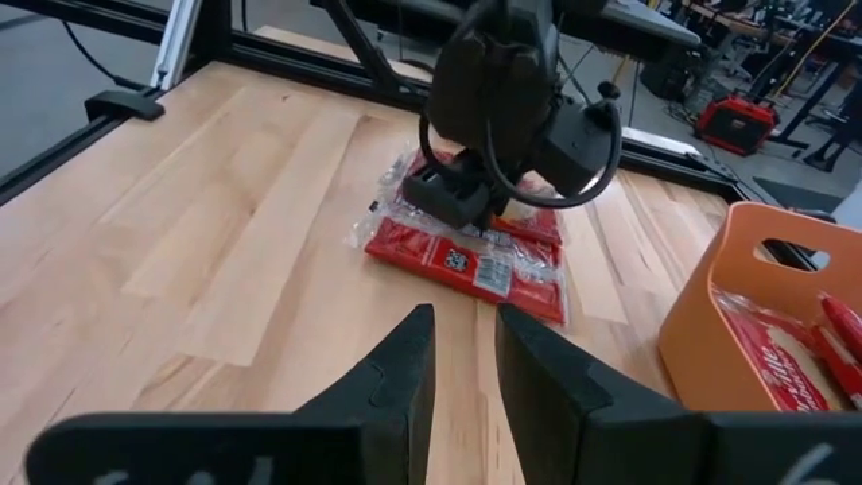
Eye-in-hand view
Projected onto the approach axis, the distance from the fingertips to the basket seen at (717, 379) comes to 12.5 centimeters.
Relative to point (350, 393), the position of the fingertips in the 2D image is higher.
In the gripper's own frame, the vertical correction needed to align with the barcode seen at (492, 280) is 9.0 centimeters down.
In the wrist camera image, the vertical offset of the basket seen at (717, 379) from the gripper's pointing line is 11.5 centimeters down.
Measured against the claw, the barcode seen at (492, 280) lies right.
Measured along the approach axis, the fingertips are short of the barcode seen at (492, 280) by 21.2 centimeters.
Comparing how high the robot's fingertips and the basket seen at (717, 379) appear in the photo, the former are higher.
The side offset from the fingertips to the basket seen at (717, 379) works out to 16.5 centimeters right.
